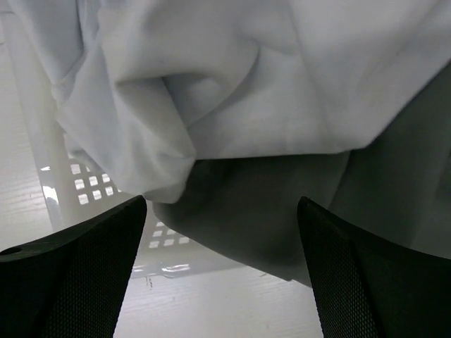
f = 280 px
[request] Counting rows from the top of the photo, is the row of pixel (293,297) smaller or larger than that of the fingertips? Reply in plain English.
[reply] The row number is larger for pixel (293,297).
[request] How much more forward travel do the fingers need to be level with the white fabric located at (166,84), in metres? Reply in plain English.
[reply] The forward offset of the white fabric located at (166,84) from the gripper's fingertips along the gripper's pointing direction is 0.038 m.
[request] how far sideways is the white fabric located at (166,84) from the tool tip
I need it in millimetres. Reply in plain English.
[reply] The arm's lateral step to align the jaws with the white fabric located at (166,84) is 27 mm to the left.
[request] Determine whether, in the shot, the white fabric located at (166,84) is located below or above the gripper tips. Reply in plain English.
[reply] In the shot, the white fabric located at (166,84) is above the gripper tips.
